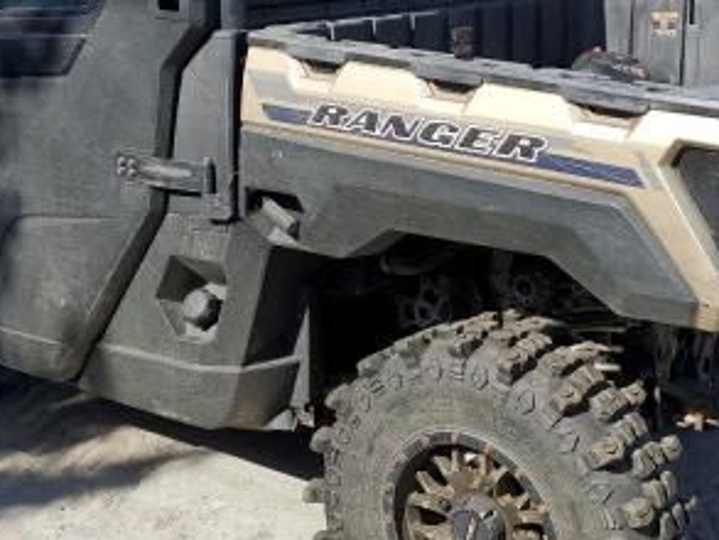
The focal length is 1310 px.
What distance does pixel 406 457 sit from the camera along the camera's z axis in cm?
329

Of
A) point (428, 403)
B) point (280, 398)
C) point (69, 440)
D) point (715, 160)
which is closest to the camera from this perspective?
point (715, 160)

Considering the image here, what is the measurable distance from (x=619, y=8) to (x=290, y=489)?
2.12 metres

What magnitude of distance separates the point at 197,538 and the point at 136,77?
57.3 inches

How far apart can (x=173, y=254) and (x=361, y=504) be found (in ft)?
2.87

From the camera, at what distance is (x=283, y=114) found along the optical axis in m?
3.36

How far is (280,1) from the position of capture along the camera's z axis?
3606 millimetres

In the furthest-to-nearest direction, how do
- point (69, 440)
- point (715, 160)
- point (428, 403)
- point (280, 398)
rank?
point (69, 440), point (280, 398), point (428, 403), point (715, 160)

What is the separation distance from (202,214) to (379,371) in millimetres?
656

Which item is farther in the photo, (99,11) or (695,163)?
(99,11)

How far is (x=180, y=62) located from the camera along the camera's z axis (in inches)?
137

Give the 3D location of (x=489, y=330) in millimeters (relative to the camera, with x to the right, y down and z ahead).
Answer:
(319, 146, 3255)

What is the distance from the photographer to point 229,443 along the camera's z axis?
472cm

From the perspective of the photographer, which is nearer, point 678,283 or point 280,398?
point 678,283

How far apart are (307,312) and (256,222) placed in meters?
0.36

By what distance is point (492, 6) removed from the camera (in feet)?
14.2

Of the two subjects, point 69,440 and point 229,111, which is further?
point 69,440

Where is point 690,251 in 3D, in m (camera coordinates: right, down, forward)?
(0.69, -0.04, 2.75)

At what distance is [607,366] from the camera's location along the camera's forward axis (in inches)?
126

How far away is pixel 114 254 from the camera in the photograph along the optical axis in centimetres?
377

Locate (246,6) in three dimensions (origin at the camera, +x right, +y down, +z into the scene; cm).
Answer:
(-30, -71, 349)

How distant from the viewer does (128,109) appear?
361cm

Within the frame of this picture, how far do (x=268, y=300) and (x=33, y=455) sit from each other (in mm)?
1498
